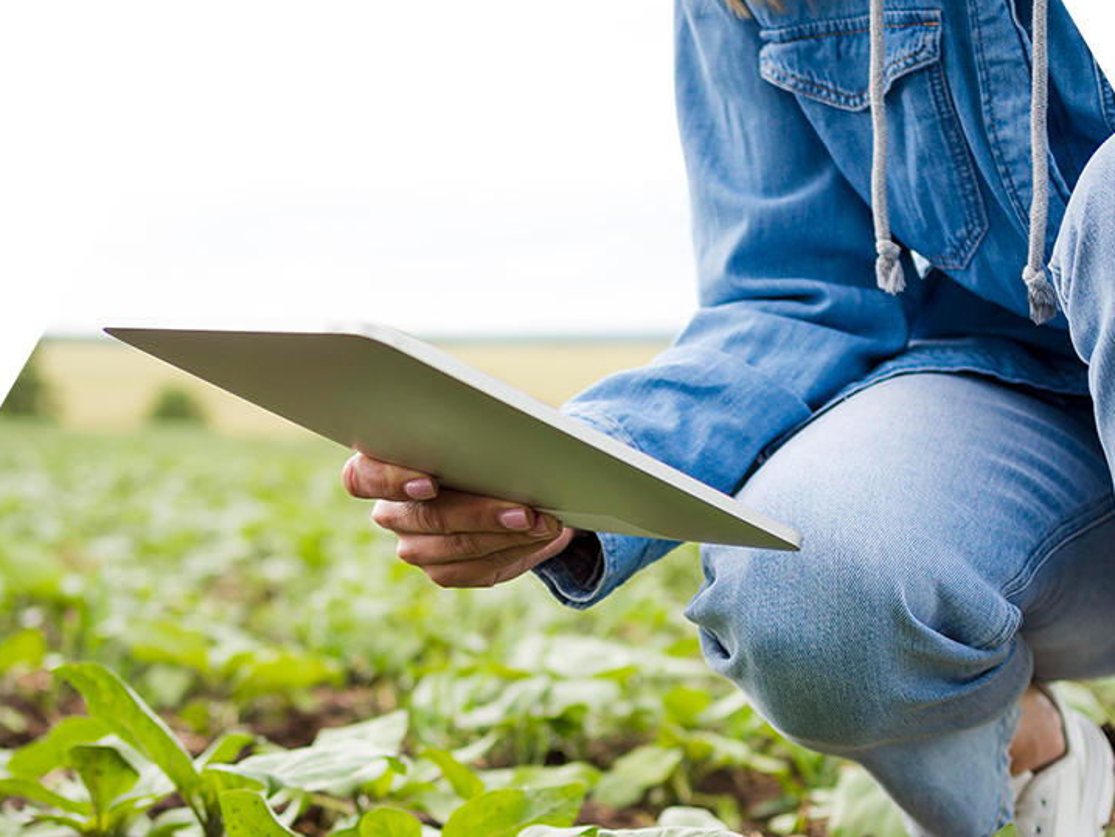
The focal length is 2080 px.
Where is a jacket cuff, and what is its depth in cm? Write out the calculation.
Position in the image: (597, 548)
Opposite edges: (587, 607), (611, 416)
Size in pixels = √((611 - 587)² + (607 - 416)²) = 193 px
Physical size ≈ 8.9 cm
Depth = focal length · physical size / size in pixels = 2080 · 8.9 / 193 = 95.9 cm
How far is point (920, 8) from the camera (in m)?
0.980
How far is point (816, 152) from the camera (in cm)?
106.3
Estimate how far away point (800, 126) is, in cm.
105.7
